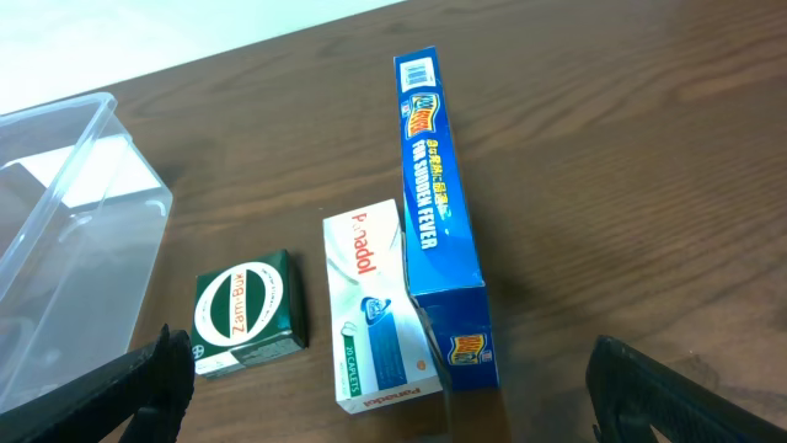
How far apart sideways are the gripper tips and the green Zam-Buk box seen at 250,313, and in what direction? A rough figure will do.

The horizontal offset in the image from the tool tip to the green Zam-Buk box seen at 250,313 is 8 cm left.

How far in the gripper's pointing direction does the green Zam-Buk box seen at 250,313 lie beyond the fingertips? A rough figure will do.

The gripper's remaining advance to be level with the green Zam-Buk box seen at 250,313 is 12 cm.

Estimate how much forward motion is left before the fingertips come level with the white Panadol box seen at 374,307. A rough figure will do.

In the gripper's forward direction, the gap from the tips to the white Panadol box seen at 374,307 measures 10 cm.

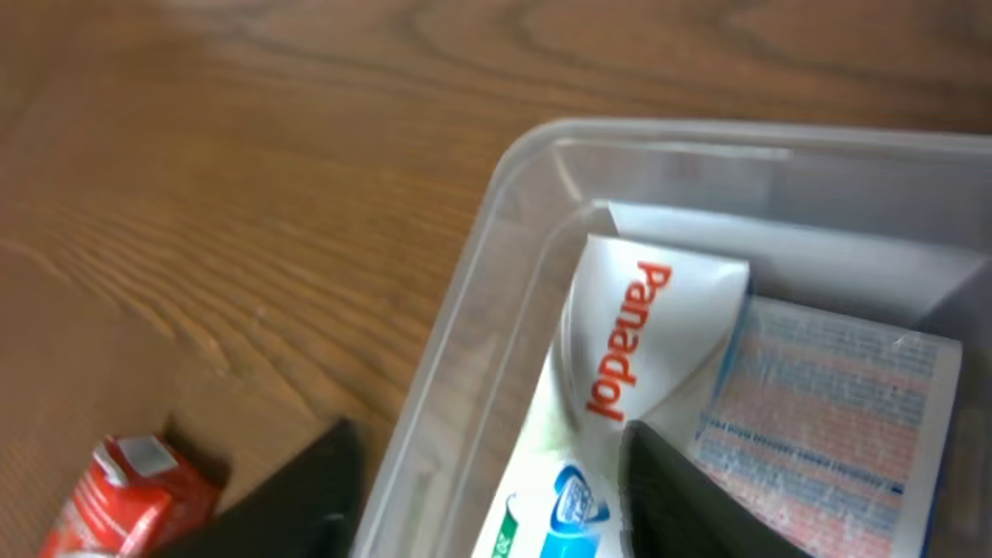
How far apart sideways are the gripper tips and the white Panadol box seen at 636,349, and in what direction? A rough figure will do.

The horizontal offset in the image from the tool tip to the white Panadol box seen at 636,349 is 4 cm right.

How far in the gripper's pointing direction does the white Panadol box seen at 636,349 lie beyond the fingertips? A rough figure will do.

The gripper's remaining advance to be level with the white Panadol box seen at 636,349 is 5 cm.

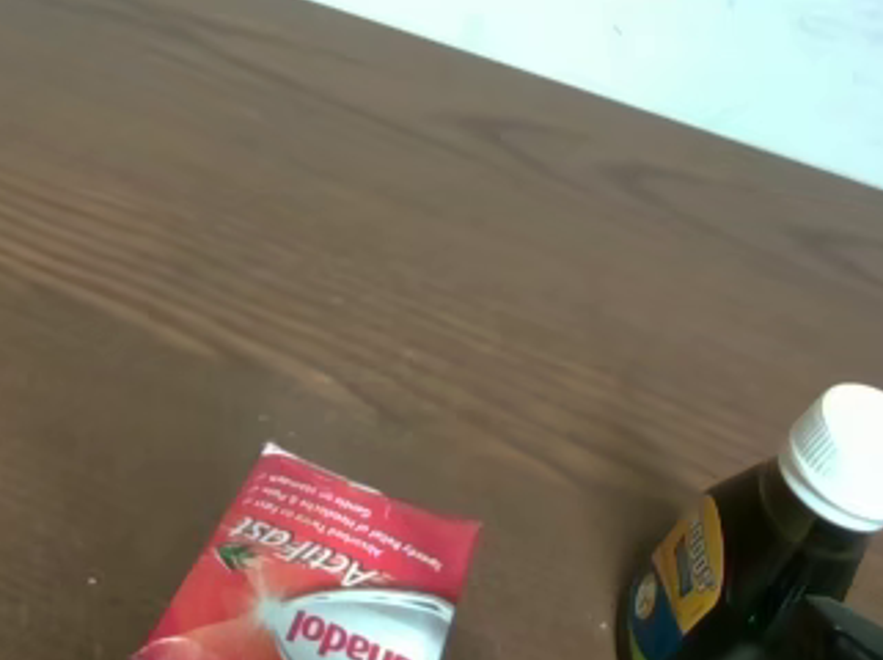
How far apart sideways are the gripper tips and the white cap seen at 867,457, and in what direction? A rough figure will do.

The horizontal offset in the image from the tool tip to the white cap seen at 867,457 is 12 cm right.

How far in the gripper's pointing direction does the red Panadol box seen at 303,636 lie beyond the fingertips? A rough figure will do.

The gripper's remaining advance to be level with the red Panadol box seen at 303,636 is 10 cm.

